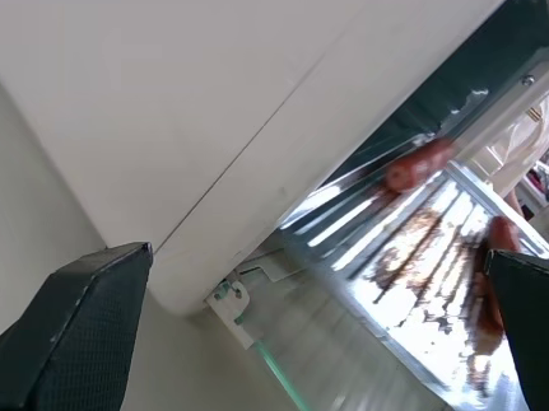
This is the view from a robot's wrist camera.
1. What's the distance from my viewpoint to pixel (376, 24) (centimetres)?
~12.3 centimetres.
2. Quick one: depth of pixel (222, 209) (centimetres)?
~15.7 centimetres.
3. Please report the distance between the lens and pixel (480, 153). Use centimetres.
~45.9 centimetres.
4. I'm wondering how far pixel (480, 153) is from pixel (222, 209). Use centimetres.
~36.9 centimetres.
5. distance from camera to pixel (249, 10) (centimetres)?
~13.7 centimetres.
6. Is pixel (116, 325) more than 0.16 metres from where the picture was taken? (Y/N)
N.
